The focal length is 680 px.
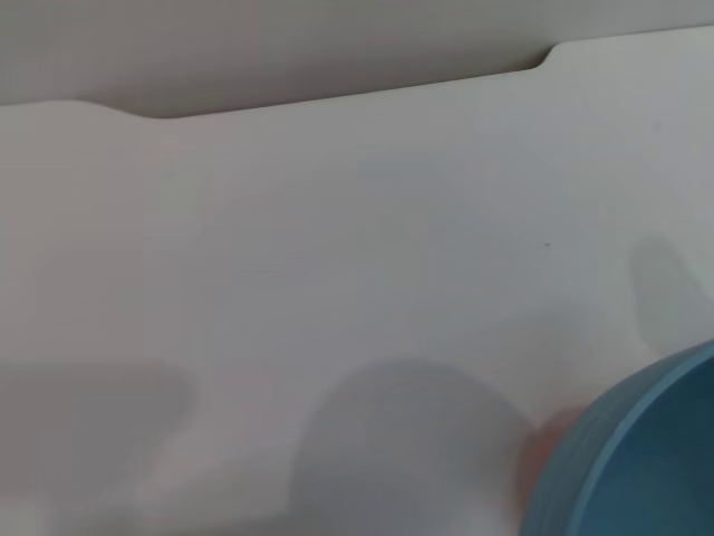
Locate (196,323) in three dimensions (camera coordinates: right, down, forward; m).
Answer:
(-0.073, 0.025, 0.325)

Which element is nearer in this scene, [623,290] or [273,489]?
[273,489]

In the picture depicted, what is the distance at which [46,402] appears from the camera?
28.5 cm

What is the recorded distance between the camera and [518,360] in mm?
371

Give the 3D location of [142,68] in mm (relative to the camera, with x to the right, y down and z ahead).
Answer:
(-117, -115, 389)

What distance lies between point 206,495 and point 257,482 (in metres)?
0.022

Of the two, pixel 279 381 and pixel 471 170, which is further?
pixel 471 170

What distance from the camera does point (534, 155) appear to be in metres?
0.473

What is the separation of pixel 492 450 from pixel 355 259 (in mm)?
122

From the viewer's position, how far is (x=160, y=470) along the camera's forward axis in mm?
284

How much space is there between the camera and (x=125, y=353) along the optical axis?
306 millimetres

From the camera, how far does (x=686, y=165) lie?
0.523m

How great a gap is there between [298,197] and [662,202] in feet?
0.891

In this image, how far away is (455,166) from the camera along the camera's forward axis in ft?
1.446

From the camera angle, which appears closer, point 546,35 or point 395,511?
point 395,511

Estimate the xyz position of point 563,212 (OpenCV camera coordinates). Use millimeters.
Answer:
(141, -38, 450)

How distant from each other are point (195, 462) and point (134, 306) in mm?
80

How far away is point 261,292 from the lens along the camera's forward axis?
34.4cm

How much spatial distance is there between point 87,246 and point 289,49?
0.596 ft

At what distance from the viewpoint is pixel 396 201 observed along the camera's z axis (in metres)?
0.408
